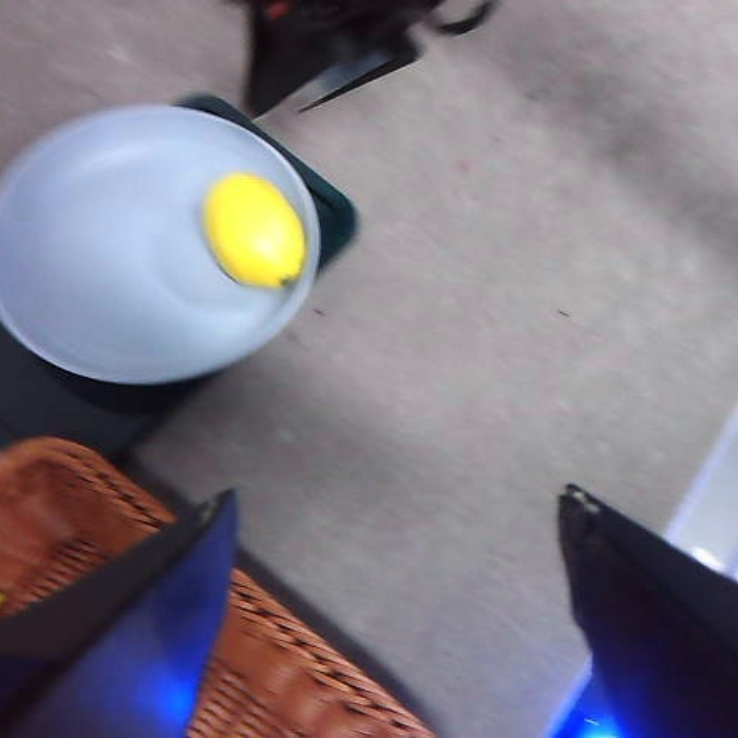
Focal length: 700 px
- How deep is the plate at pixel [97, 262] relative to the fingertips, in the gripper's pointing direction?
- 340 mm.
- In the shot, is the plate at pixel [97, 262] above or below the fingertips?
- Above.
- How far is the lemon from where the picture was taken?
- 422 mm.
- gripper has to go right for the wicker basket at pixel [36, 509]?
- Nope.
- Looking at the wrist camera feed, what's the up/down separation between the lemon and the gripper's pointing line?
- 3 mm up.
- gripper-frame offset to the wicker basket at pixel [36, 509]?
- 191 mm left, 126 mm down, 205 mm forward.
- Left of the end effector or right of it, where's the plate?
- Left.
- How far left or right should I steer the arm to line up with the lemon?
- 88 mm left.
